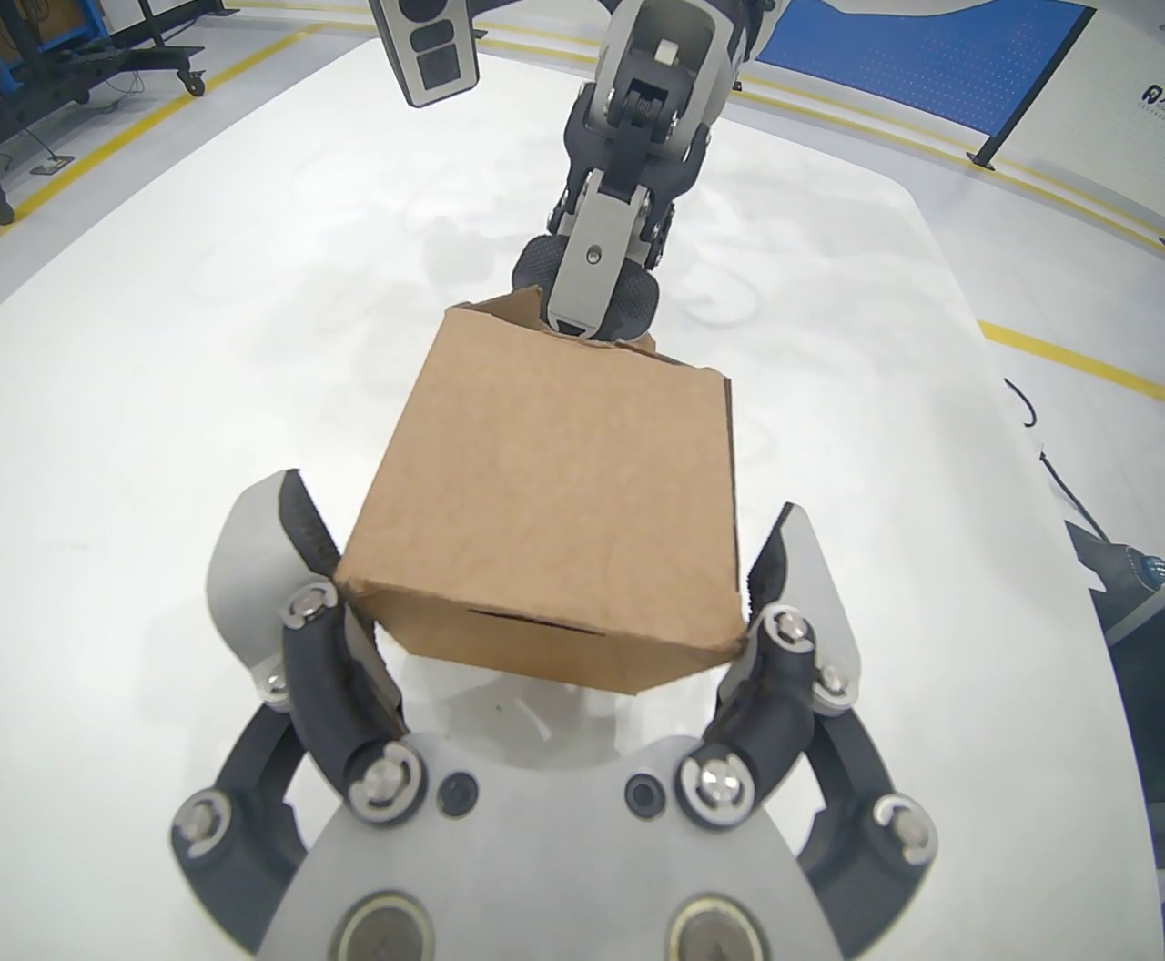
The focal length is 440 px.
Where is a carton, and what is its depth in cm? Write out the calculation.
Position in the image: (556, 509)
Edge pixels: (391, 436), (738, 584)
Apparent span = √((738 − 391)² + (584 − 436)²) = 377 px
Real span ≈ 8.2 cm
Depth = focal length × real span ÷ apparent span = 440 × 8.2 ÷ 377 = 9.6 cm
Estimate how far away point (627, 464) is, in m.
0.102
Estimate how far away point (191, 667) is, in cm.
13.5
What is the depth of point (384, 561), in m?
0.084
